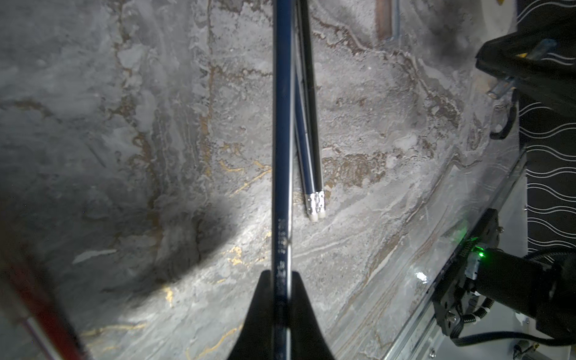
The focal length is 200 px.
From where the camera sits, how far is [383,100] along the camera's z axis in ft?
0.586

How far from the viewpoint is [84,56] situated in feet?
0.256

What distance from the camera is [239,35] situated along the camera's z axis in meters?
0.108

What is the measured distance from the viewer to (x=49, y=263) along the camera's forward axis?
0.268ft

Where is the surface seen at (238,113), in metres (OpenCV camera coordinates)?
(-0.028, -0.035, 0.114)

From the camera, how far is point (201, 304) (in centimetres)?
11.7

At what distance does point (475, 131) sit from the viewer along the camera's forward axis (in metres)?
0.288

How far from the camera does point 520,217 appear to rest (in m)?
0.450

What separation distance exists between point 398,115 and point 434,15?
11.2 centimetres

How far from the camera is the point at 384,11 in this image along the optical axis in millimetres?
166

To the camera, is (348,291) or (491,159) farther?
(491,159)

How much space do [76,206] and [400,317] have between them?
293 mm

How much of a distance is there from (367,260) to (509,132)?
1.188 ft

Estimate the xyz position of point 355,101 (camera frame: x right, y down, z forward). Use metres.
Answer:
(0.053, -0.059, 0.161)

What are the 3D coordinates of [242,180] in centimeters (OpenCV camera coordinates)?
(-2.7, 0.0, 12.0)

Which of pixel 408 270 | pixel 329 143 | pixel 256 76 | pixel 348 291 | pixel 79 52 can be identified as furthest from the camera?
pixel 408 270

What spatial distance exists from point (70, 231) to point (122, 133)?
0.141 feet

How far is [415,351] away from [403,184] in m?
0.204

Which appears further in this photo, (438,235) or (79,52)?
(438,235)

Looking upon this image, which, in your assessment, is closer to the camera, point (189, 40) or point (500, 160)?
point (189, 40)

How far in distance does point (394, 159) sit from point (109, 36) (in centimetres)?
21.4

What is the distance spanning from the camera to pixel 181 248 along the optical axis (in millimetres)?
107

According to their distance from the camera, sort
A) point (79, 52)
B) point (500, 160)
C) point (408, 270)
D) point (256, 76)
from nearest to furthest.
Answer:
point (79, 52) → point (256, 76) → point (408, 270) → point (500, 160)
